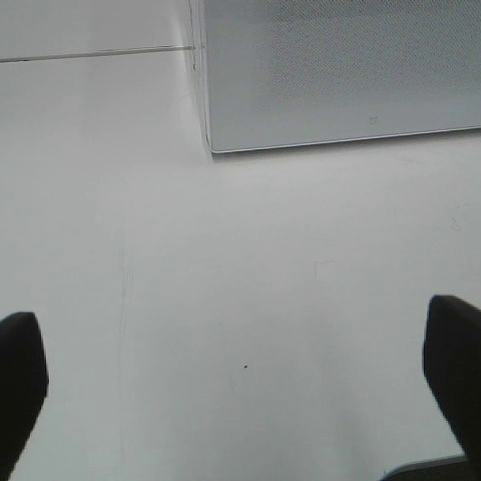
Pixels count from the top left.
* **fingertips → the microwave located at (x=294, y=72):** 15 inches
